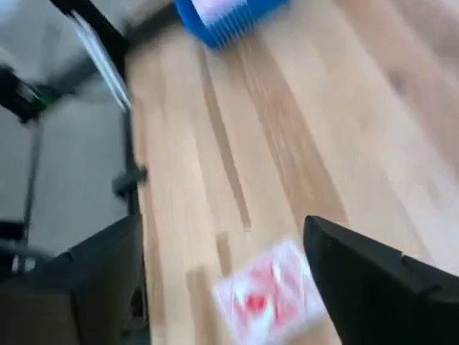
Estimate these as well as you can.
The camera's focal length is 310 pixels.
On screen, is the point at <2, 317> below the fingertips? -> yes
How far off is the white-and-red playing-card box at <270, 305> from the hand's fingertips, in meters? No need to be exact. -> 0.20
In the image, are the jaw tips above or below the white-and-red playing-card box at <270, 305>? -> above
